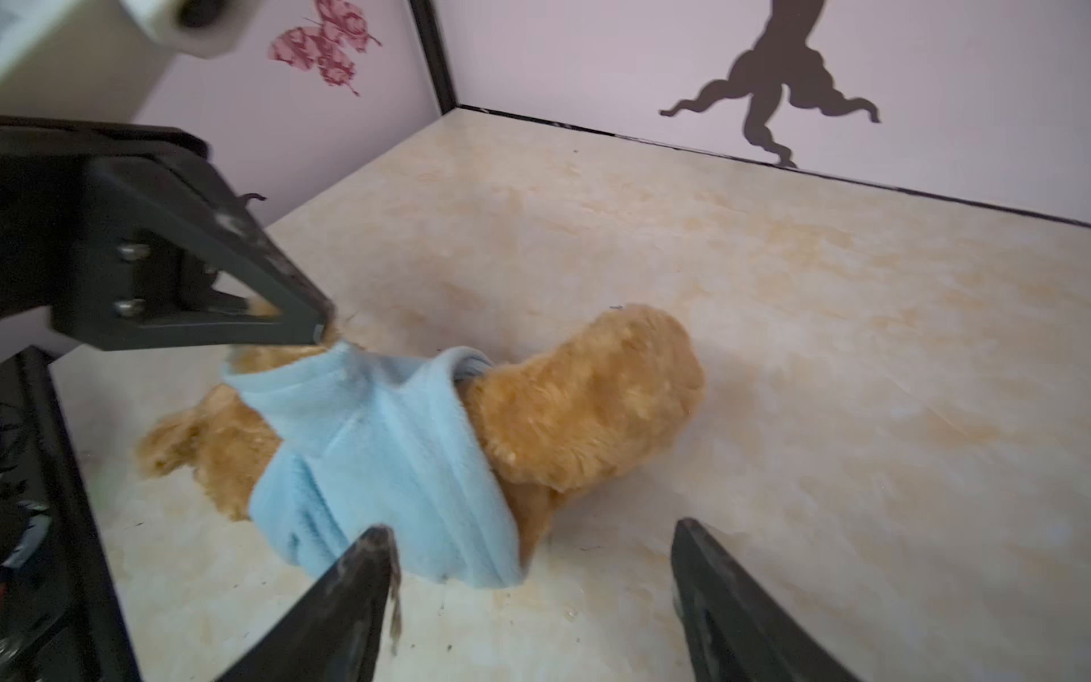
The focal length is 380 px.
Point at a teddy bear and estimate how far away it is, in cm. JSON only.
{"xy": [452, 446], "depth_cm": 15.8}
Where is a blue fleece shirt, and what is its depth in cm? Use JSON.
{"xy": [380, 458], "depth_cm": 16.4}
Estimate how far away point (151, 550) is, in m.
0.294
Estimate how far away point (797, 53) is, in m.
0.443
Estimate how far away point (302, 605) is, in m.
0.069
